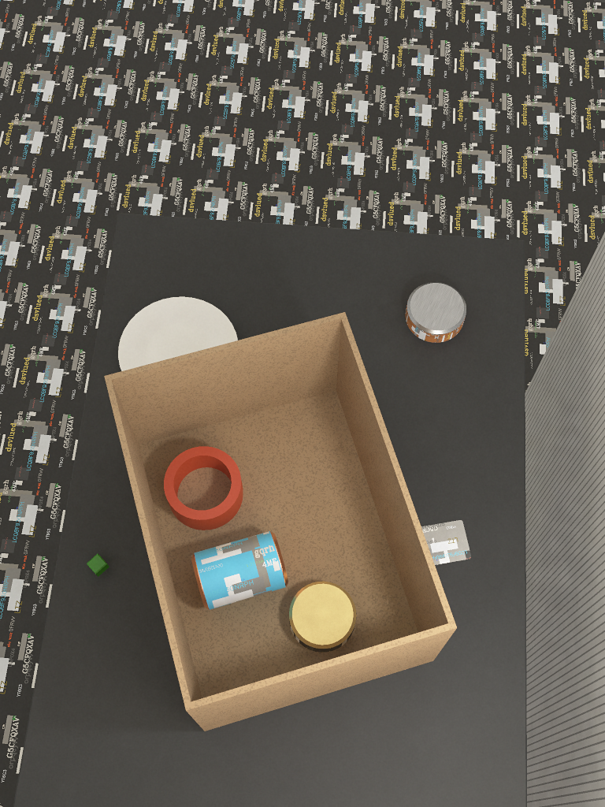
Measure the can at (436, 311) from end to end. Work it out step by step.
Real size ≈ 8.8 cm
Endpoints: (436, 282), (436, 342)
Size in pixels = 342 − 282 = 60 px
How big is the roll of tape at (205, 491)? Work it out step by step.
Real size ≈ 11.0 cm
Endpoints: (188, 449), (219, 526)
Size in pixels = √((219 − 188)² + (526 − 449)²) = 83 px
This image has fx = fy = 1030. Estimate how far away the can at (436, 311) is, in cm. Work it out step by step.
Depth = focal length × real size / size in pixels = 1030 × 8.8 / 60 = 151.1 cm
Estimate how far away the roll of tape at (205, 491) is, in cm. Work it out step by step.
Depth = focal length × real size / size in pixels = 1030 × 11.0 / 83 = 136.5 cm
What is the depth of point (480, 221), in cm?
253.6
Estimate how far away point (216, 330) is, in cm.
147.9
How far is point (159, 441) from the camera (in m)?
1.42
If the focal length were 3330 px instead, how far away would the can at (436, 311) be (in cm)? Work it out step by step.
Depth = focal length × real size / size in pixels = 3330 × 8.8 / 60 = 488.4 cm
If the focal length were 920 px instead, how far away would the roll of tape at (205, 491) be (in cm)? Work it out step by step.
Depth = focal length × real size / size in pixels = 920 × 11.0 / 83 = 121.9 cm
